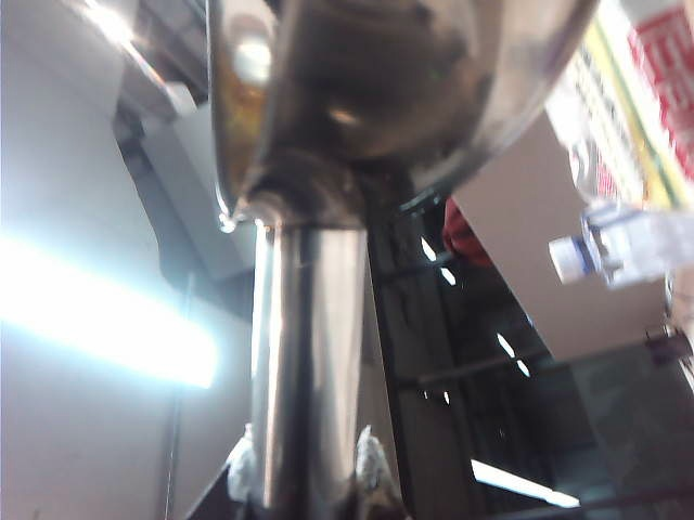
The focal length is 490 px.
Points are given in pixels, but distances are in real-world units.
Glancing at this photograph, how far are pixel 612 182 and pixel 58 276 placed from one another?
1.489 meters

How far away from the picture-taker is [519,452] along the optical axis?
413.6 cm

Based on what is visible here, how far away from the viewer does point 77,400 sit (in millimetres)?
1403

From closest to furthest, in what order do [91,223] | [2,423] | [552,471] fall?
[2,423] < [91,223] < [552,471]

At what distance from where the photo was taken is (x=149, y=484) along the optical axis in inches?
60.40

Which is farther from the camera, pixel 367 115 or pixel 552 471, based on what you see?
pixel 552 471

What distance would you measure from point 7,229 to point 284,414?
1.536 m

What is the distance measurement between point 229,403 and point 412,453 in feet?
6.412

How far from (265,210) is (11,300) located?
1487 millimetres

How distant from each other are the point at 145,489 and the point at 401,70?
5.735 ft

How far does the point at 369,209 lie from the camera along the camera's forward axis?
3.15 inches

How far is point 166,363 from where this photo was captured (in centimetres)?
166.9

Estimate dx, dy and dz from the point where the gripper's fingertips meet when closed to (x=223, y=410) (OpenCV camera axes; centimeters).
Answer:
(-48.1, 53.7, 177.6)

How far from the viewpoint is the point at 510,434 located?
4193 mm

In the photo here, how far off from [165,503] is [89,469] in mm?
295

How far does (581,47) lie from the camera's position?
0.846 feet

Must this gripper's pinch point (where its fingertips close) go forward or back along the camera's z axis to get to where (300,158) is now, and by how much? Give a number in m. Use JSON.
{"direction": "back", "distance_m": 0.022}

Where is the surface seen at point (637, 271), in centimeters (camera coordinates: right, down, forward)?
(22.2, 1.0, 38.7)

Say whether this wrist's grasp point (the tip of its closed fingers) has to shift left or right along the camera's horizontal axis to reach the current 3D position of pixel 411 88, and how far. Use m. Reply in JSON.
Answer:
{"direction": "right", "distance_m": 0.017}

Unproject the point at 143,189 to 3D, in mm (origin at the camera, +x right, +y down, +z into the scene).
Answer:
(-758, -251, 1790)

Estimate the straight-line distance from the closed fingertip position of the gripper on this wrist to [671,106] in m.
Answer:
0.197

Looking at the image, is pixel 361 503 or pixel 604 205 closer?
pixel 361 503

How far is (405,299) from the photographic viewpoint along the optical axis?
395.8 cm

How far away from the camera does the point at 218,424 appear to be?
72.24 inches

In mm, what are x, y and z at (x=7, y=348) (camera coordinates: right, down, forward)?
(-891, 232, 1273)

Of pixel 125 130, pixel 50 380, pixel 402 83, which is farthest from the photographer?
pixel 125 130
